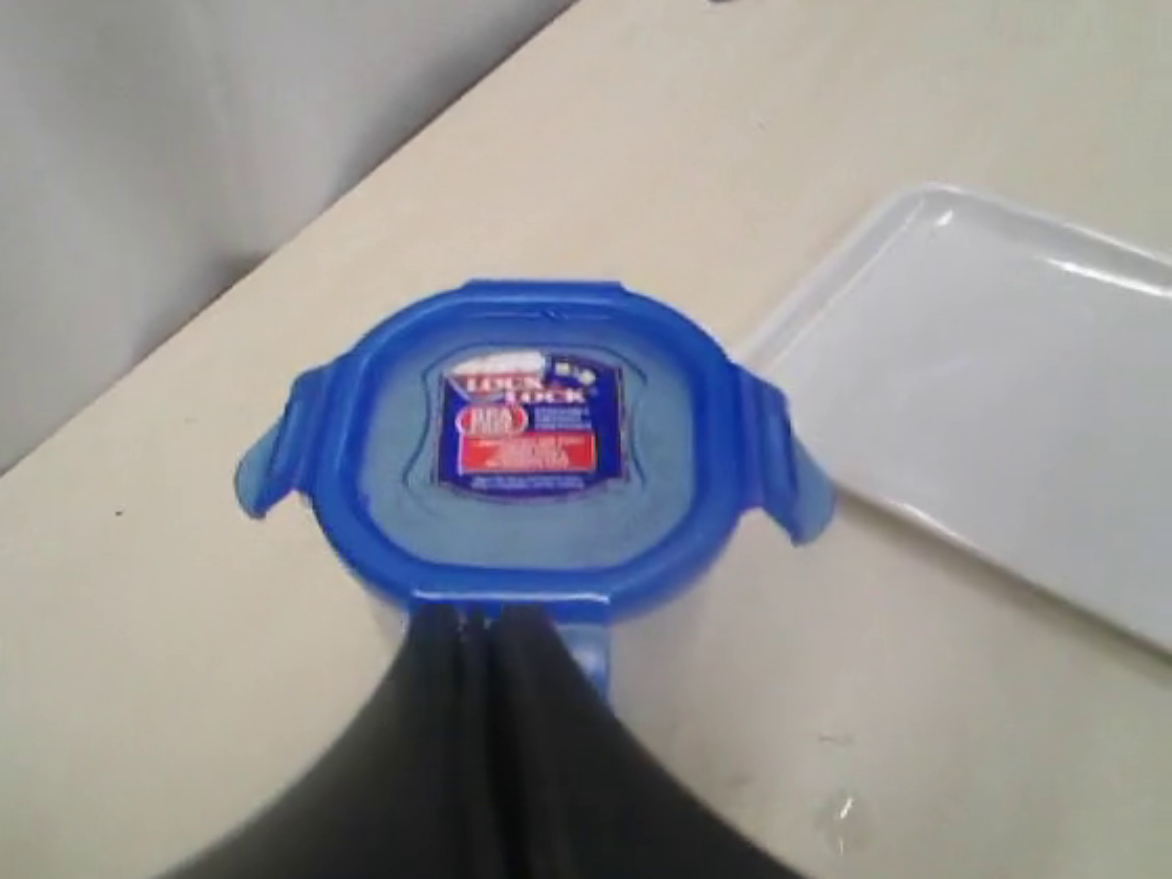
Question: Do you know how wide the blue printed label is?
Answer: My estimate is 3.4 centimeters.

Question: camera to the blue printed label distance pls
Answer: Close to 19.3 centimeters.

